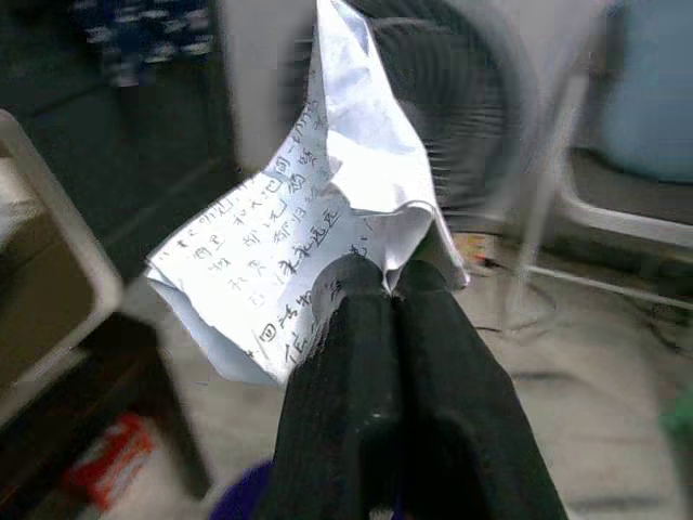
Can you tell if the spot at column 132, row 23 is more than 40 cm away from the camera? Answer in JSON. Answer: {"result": true}
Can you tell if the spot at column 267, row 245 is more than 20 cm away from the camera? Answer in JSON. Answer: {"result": false}
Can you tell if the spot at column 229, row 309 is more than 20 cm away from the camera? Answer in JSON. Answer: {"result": false}
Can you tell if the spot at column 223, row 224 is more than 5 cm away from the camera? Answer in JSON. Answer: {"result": true}
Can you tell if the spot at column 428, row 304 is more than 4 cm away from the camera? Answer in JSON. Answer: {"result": true}
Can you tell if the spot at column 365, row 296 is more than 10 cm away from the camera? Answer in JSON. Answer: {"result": false}
